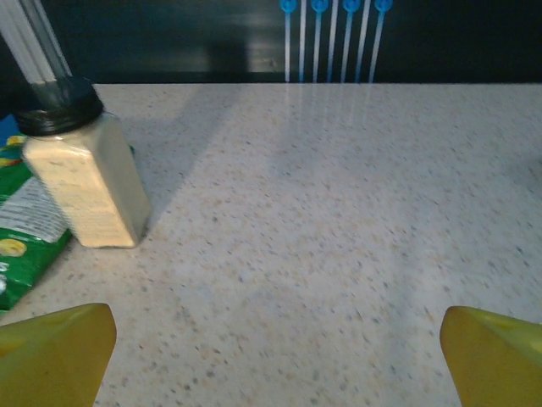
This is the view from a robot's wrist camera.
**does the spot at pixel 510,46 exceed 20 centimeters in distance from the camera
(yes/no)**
yes

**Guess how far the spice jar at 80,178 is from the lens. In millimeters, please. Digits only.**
185

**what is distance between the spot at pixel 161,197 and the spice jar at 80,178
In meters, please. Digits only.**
0.089

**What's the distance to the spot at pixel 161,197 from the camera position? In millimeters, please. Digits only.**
271

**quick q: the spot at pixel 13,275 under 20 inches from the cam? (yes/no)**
yes

